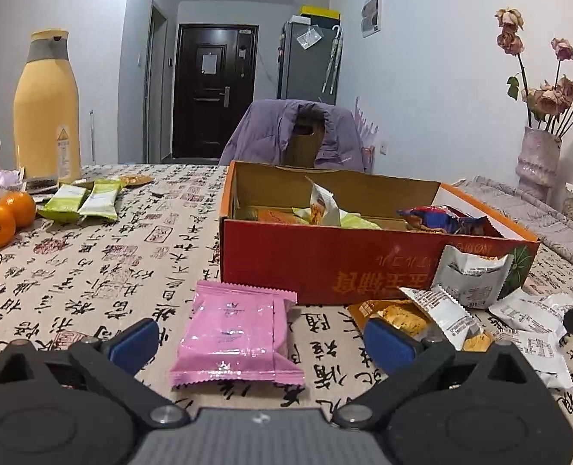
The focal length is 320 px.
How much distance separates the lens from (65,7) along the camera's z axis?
177.3 centimetres

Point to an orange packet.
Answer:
(398, 318)

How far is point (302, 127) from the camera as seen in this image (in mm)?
1270

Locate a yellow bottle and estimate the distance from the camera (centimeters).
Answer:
[45,106], 40.7 centimeters

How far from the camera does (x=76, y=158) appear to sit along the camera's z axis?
1.645 ft

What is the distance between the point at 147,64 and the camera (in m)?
2.928

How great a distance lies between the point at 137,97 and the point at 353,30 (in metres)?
2.156

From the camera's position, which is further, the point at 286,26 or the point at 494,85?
the point at 286,26

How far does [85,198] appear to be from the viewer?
41.3 centimetres

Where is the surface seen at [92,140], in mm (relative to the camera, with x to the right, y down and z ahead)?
(-1636, -811, 2315)

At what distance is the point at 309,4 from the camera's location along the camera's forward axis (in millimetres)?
3109

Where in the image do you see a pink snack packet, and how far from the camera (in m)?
(237, 338), 0.175 m

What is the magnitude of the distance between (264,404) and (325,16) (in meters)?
3.462

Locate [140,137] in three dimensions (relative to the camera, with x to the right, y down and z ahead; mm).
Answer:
(-1522, -1026, 3054)

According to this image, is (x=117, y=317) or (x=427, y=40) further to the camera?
(x=427, y=40)

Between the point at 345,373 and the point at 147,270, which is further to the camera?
the point at 147,270

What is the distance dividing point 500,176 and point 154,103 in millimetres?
3695

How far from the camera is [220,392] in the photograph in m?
0.161

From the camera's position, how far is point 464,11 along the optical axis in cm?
102.2

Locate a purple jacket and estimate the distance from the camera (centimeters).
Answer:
(266, 131), 122.1 centimeters

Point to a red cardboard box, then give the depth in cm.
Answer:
(329, 260), 23.4 cm

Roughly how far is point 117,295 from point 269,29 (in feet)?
15.847
